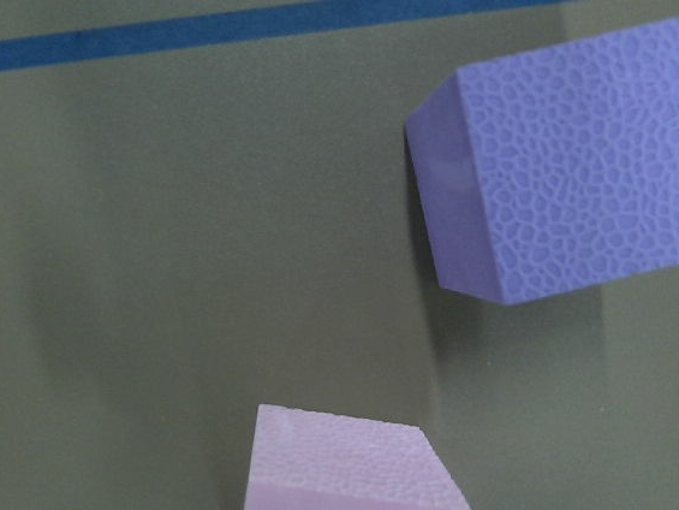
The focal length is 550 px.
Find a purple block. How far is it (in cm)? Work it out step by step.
Location: (543, 149)
Edges: (536, 51), (589, 284)
Size in pixels = sqrt((589 - 536)^2 + (284 - 51)^2) = 239 px
Actual size ≈ 5.9 cm
Distance = focal length * actual size / size in pixels = 550 * 5.9 / 239 = 13.6 cm
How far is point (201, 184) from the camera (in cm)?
19.5
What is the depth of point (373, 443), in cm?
18.3
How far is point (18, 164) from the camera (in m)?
0.194
